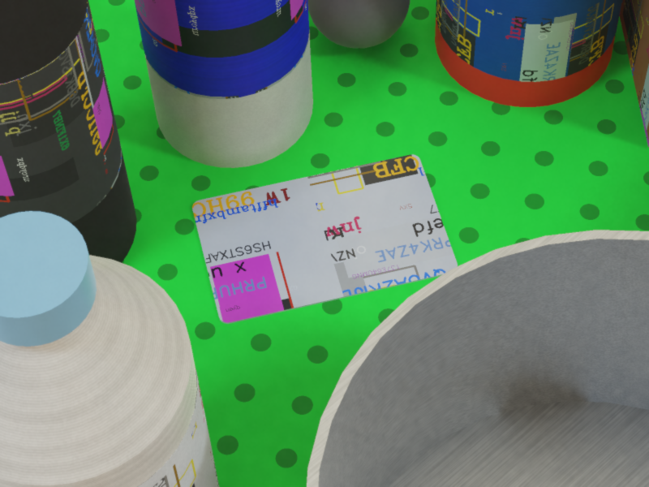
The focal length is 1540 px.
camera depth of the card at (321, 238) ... 552mm
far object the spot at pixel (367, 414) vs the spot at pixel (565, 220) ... The spot at pixel (565, 220)
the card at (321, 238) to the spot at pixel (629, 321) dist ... 129mm
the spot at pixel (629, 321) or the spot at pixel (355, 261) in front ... The spot at pixel (629, 321)
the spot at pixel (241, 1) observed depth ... 501mm
